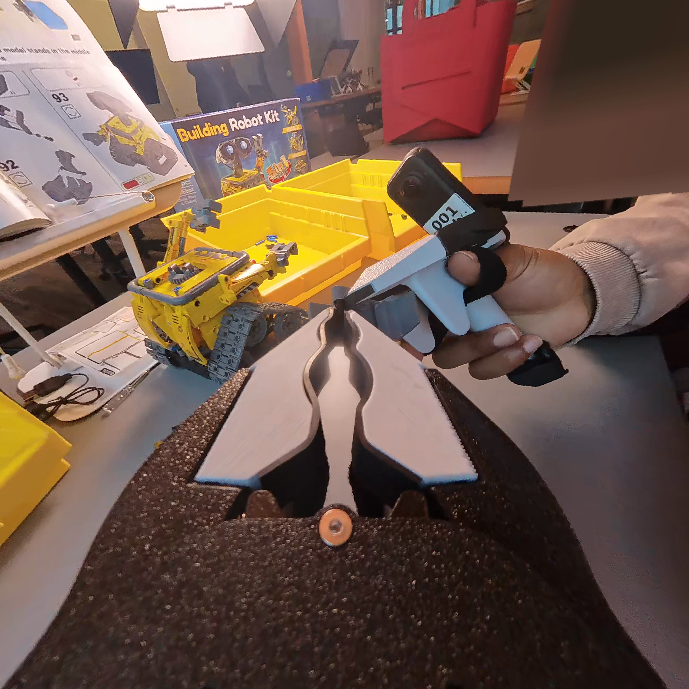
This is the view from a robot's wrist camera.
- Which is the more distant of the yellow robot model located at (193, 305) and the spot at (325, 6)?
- The spot at (325, 6)
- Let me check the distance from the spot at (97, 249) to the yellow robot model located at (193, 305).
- About 190.8cm
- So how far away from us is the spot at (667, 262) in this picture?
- About 20.8cm
